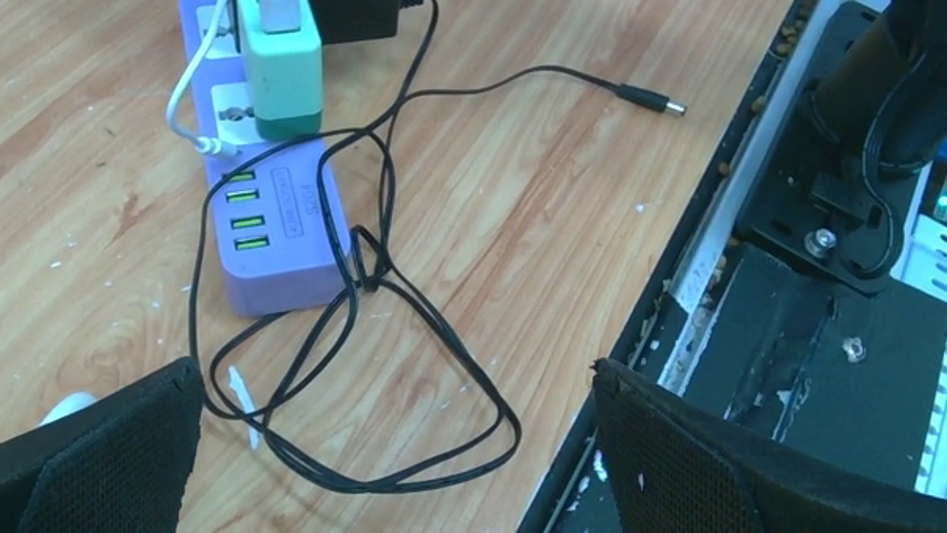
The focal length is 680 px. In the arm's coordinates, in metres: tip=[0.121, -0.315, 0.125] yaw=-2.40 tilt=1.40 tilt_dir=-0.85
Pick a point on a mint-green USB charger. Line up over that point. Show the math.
Mint-green USB charger: at (281, 55)
Where the gripper would land: (365, 494)
Gap right in the image ≈ -0.039 m
Gap up in the image ≈ 0.131 m
Image right, in the arm's axes = (cos(yaw), sin(yaw)) = (cos(-2.40), sin(-2.40)) = (-0.737, -0.675)
Image up, in the arm's axes = (-sin(yaw), cos(yaw)) = (0.675, -0.737)
Move = gap right · image right + gap up · image up = -0.039 · (-0.737, -0.675) + 0.131 · (0.675, -0.737) = (0.117, -0.070) m
New position = tip + move = (0.121, -0.315) + (0.117, -0.070) = (0.238, -0.385) m
Length of the move = √(0.117² + (-0.070)²) = 0.136 m
Already lined up (within 0.02 m)? 0.136 ≥ 0.02, so no
